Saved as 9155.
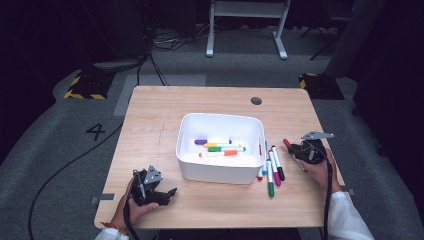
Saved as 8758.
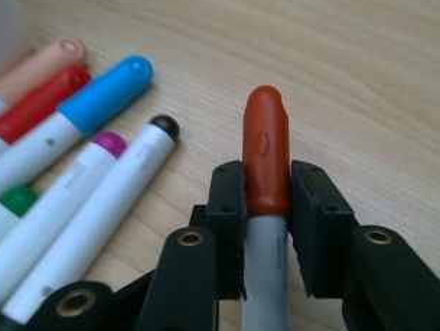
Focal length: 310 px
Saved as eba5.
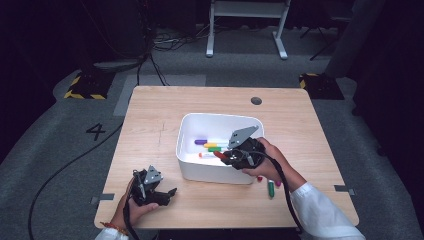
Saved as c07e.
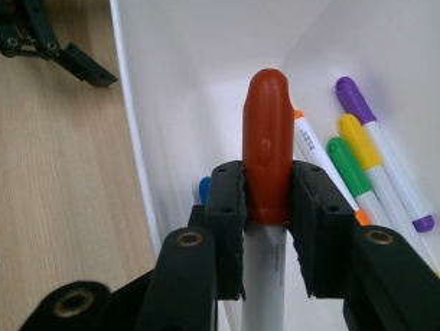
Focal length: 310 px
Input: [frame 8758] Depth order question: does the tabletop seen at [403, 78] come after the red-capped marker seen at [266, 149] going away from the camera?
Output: yes
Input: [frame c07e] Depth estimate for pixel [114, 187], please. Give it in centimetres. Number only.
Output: 23.2
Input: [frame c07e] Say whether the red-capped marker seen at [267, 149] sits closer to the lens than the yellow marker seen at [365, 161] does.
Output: yes
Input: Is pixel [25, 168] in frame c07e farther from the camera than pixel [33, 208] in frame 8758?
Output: yes
